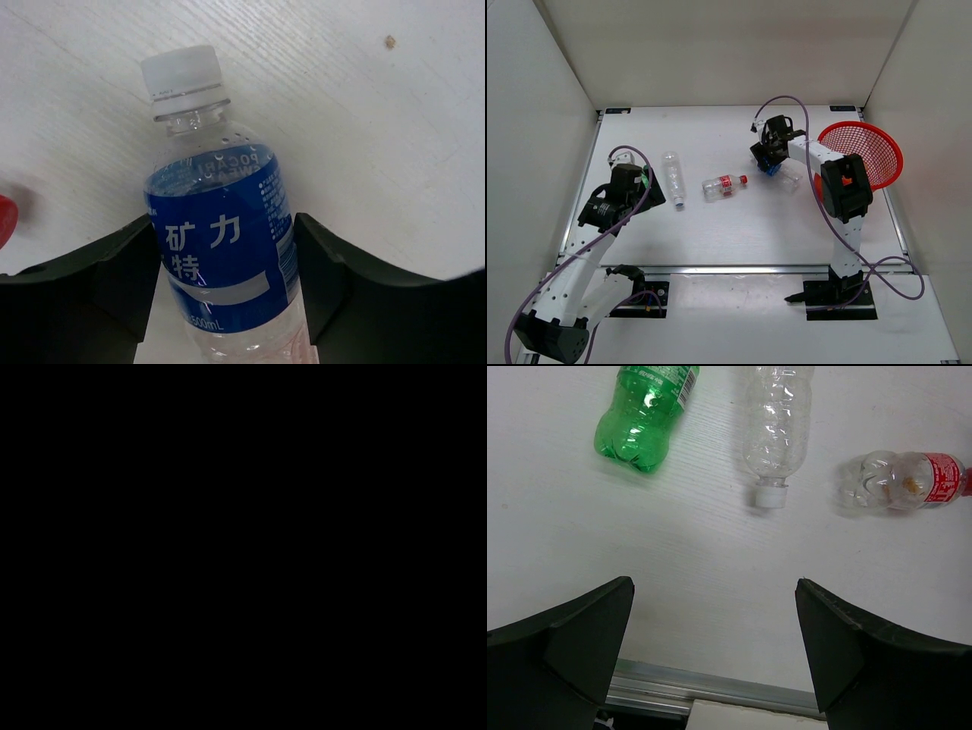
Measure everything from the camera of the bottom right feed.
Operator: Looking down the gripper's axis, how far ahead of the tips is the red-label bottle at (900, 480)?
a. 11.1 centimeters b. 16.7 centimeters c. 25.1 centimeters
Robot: b.
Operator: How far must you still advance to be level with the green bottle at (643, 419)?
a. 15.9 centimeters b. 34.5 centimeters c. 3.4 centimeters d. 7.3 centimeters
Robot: a.
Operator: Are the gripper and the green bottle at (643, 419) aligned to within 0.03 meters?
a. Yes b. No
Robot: b.
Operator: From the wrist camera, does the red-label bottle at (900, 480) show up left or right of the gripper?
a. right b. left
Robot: a.
